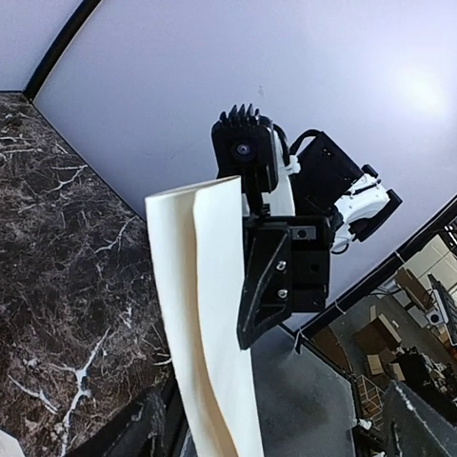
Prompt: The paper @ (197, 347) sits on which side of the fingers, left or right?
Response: left

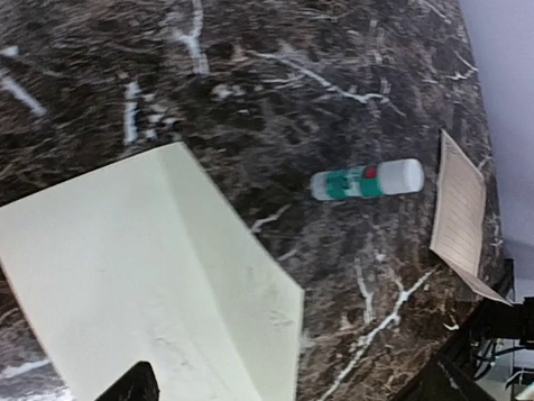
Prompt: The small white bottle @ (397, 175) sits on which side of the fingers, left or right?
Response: right

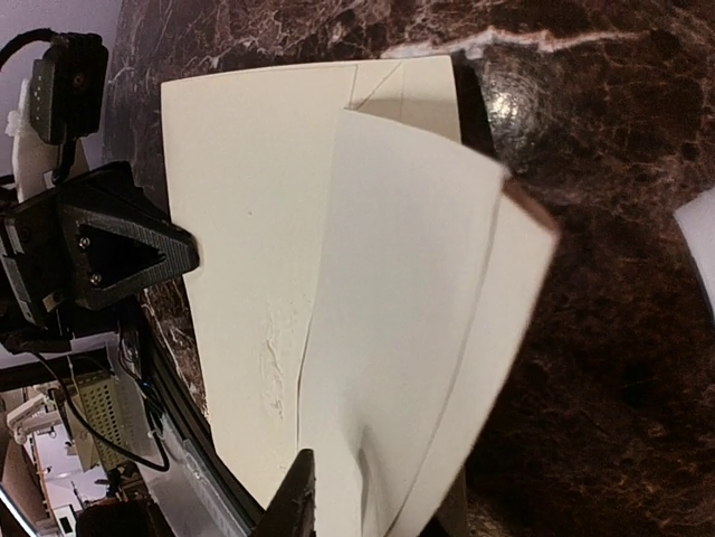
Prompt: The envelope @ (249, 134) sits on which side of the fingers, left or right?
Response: left

